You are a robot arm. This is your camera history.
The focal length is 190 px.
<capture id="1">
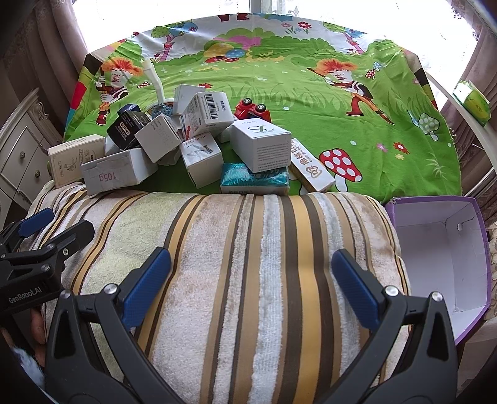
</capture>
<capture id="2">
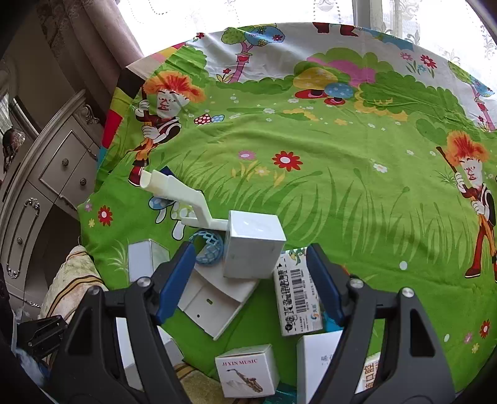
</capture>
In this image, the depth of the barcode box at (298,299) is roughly 132 mm.
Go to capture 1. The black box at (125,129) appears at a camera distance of 187 mm.
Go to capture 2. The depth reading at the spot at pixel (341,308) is 63 mm.
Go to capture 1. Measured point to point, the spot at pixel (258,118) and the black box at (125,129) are 169 mm apart.
